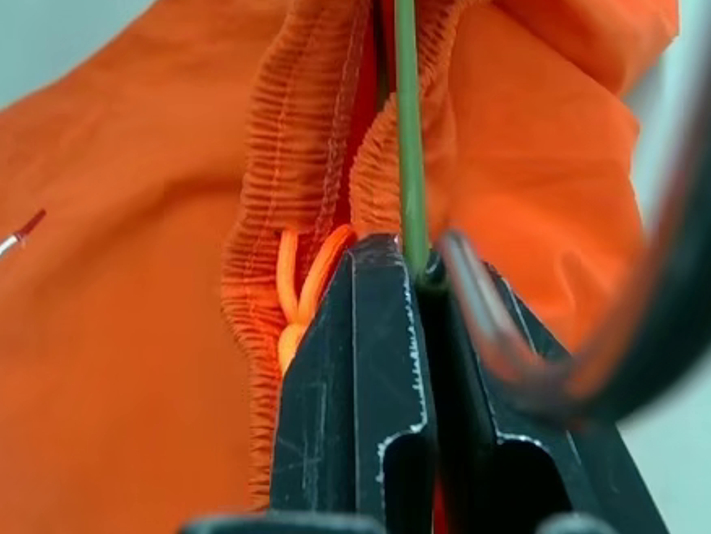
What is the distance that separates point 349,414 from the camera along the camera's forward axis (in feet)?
0.207

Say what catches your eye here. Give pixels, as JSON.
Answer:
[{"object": "thin grey-olive wire hanger", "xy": [406, 77]}]

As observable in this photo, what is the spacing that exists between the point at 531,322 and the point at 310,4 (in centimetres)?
7.6

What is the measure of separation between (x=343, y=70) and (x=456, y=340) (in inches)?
2.71

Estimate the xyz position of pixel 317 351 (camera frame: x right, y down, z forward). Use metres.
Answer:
(-0.004, 0.009, 0.071)

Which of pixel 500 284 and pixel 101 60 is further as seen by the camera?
pixel 101 60

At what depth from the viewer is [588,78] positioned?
0.194m

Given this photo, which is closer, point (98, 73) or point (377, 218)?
point (377, 218)

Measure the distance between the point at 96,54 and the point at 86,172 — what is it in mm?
62

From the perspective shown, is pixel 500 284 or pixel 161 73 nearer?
pixel 500 284

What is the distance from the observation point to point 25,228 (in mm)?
217

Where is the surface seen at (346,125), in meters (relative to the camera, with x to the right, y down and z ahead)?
(-0.002, -0.028, 0.125)

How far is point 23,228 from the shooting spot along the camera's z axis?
0.217m

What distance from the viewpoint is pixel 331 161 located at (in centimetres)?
12.6

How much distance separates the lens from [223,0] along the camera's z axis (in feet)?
0.868

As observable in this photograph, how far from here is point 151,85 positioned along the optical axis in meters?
0.250

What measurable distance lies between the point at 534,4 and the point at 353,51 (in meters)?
0.081

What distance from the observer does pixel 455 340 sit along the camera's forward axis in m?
0.072
